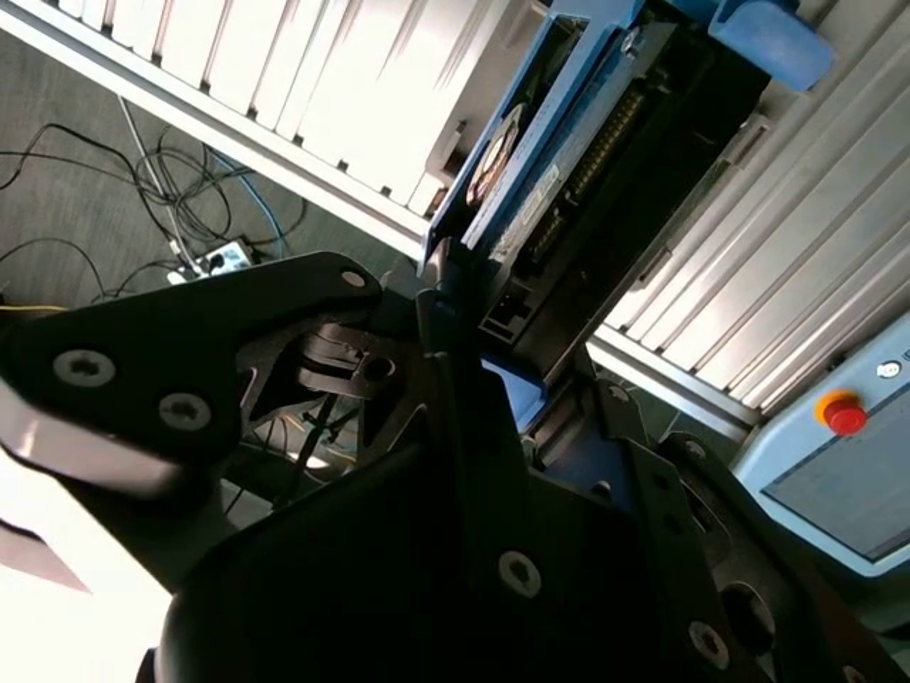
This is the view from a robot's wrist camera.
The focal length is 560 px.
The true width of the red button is 2.9 cm.
